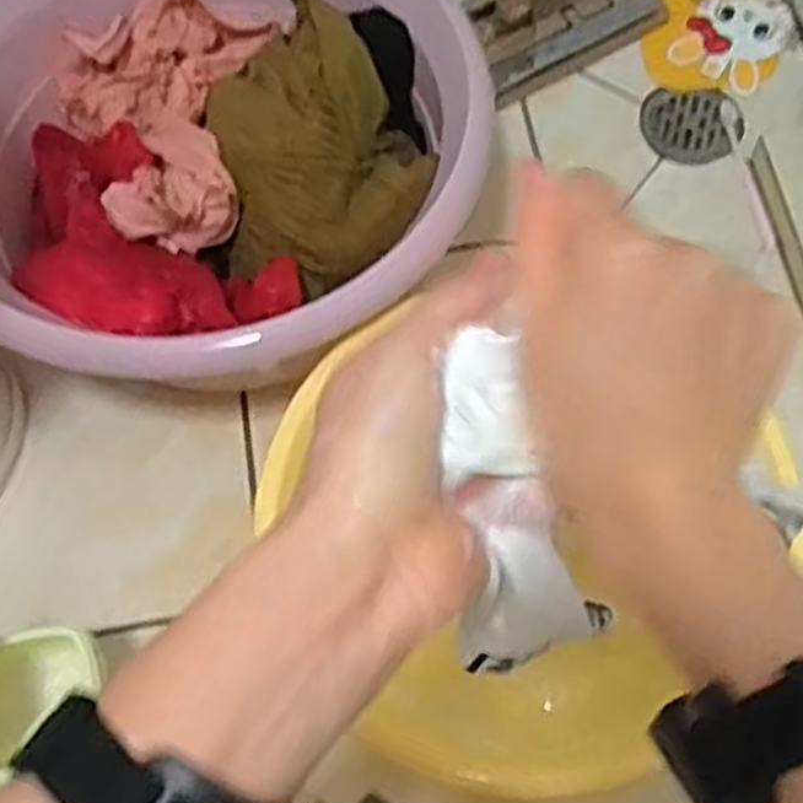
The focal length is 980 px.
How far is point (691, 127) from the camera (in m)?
1.01
